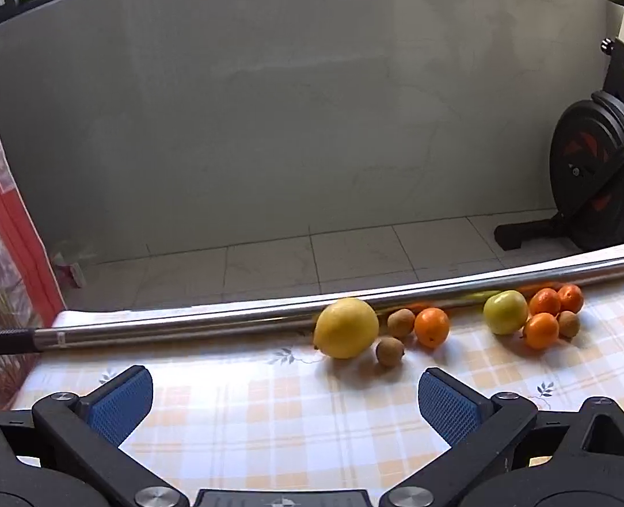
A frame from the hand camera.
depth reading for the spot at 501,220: 151.6 cm.
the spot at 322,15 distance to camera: 113.4 cm.
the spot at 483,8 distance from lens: 113.7 cm.
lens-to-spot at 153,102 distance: 122.3 cm.
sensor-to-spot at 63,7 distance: 100.6 cm.
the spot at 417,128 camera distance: 135.2 cm.
